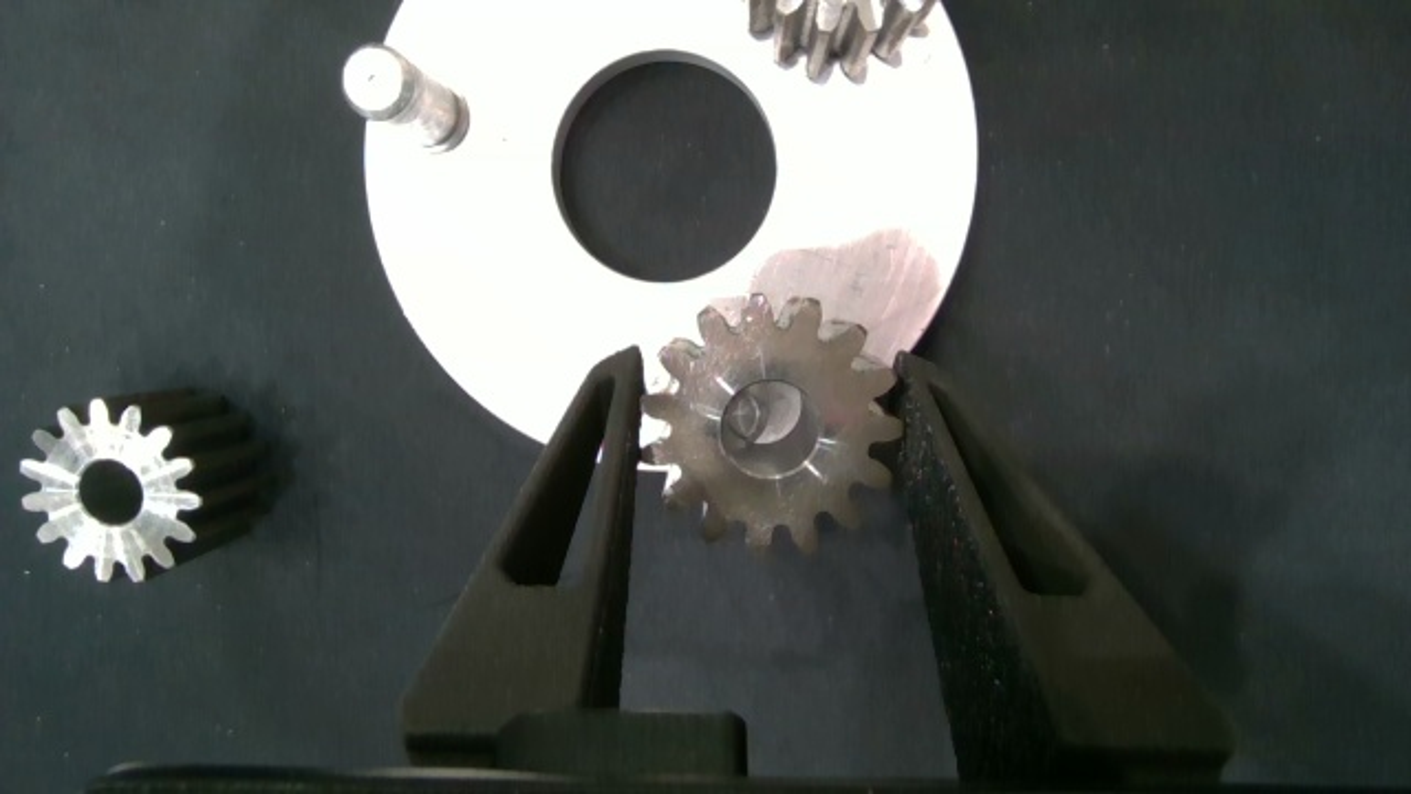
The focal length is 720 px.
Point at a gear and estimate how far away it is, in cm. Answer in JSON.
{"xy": [111, 470], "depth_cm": 15.7}
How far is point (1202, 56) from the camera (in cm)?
15.7
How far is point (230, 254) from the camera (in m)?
0.171
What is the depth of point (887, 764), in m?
0.180
